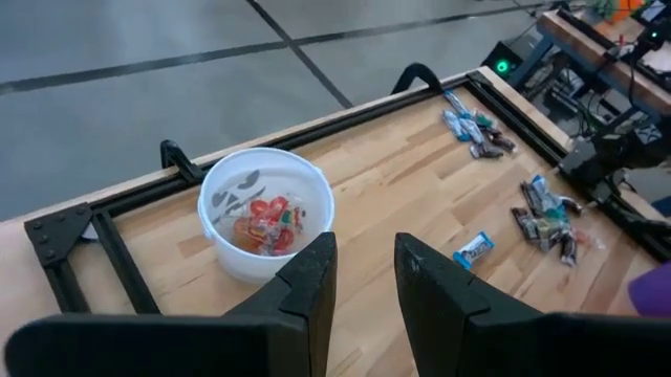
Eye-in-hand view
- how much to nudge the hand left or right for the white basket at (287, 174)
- left by 8 cm
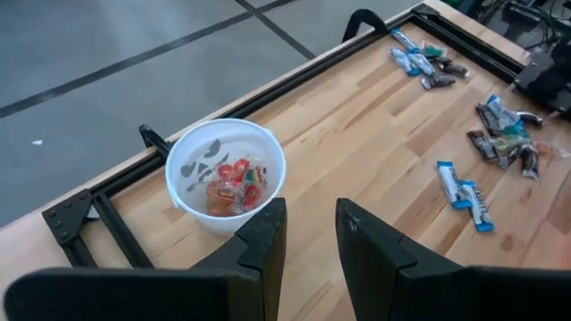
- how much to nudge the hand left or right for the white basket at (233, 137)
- left by 9 cm
